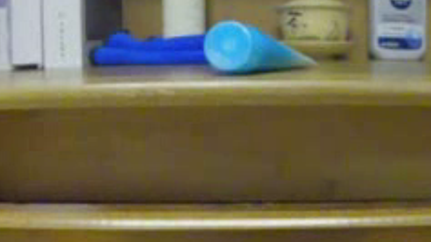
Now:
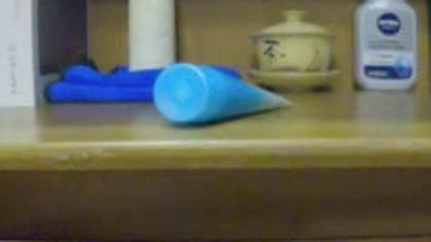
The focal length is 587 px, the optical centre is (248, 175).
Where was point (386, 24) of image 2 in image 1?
[398, 0]
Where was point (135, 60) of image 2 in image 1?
[169, 30]
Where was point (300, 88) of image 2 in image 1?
[321, 55]
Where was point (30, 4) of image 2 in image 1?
out of view
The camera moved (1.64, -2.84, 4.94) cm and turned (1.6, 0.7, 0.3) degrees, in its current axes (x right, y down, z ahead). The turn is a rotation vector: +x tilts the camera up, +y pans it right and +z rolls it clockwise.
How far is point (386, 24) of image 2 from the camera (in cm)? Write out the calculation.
In image 1: (398, 0)
Lens distortion: too large to triangulate
Depth by eye ≈ 52.9 cm
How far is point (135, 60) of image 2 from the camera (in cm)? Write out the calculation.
In image 1: (169, 30)
Lens distortion: too large to triangulate
Depth by eye ≈ 52.6 cm
